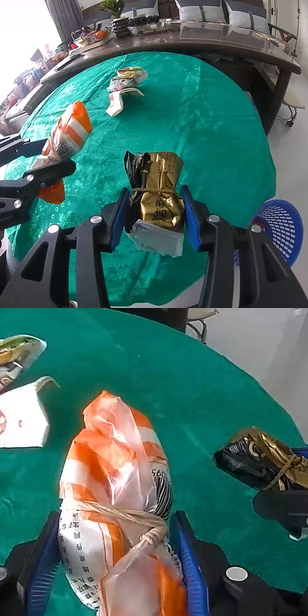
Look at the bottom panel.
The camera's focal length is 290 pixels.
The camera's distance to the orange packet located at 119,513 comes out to 10.1 centimeters.
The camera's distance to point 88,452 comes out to 11.3 centimeters.
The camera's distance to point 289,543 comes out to 20.0 centimeters.
